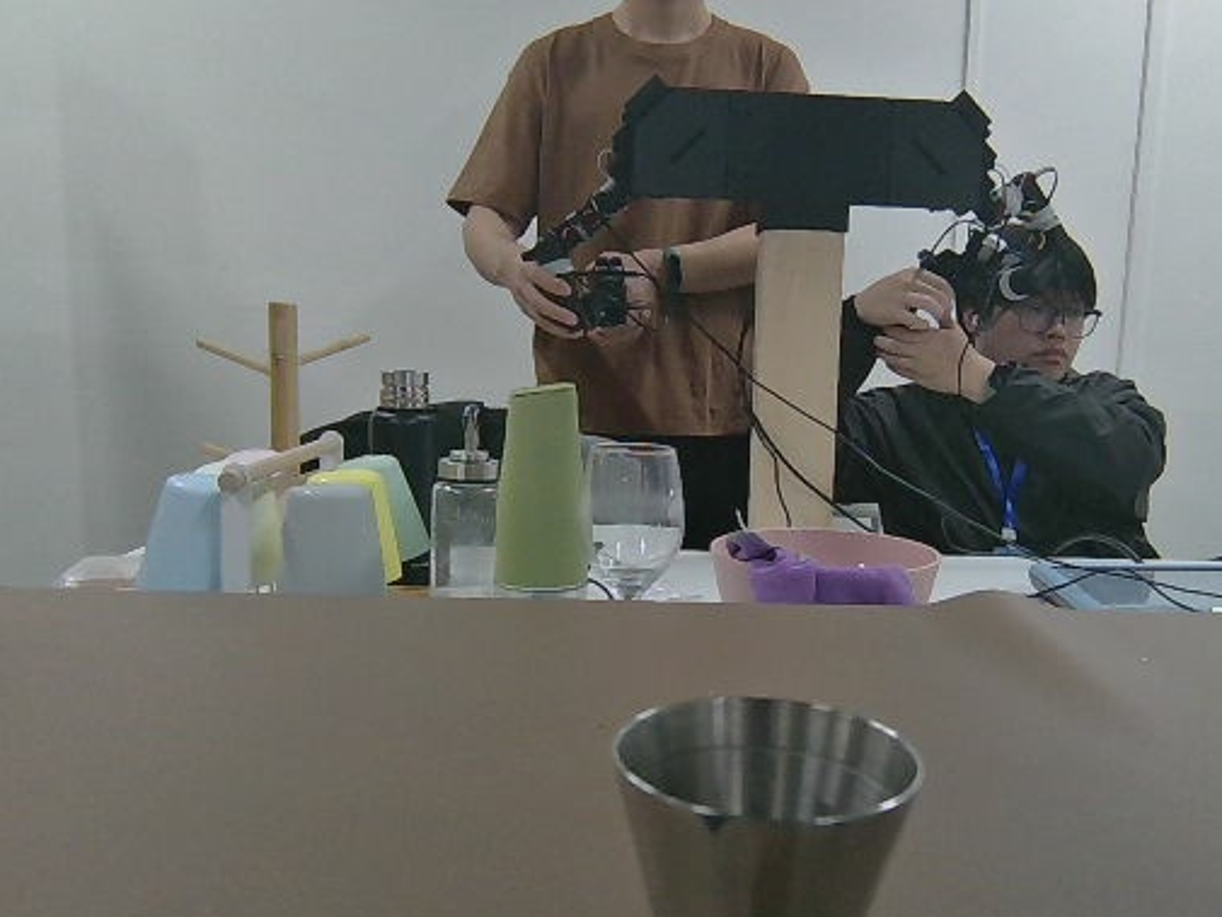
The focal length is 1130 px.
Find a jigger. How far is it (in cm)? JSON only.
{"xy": [715, 835], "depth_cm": 15.0}
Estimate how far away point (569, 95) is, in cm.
166.6
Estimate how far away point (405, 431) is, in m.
1.139
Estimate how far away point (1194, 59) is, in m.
2.609
